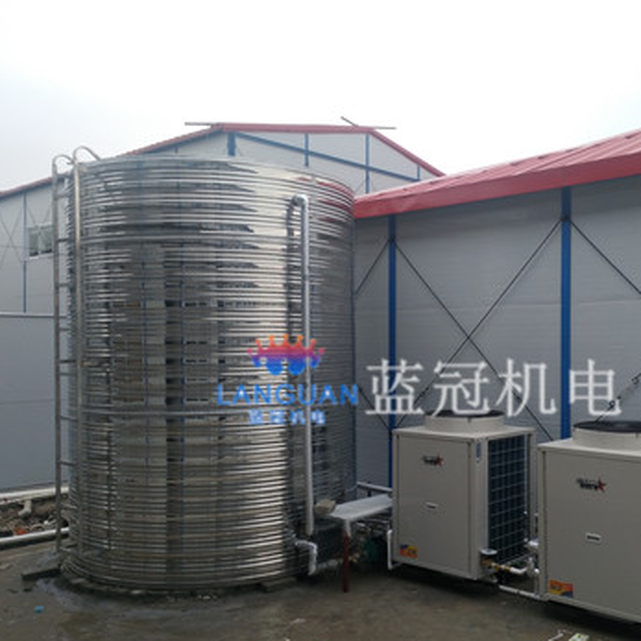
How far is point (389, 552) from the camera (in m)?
5.380
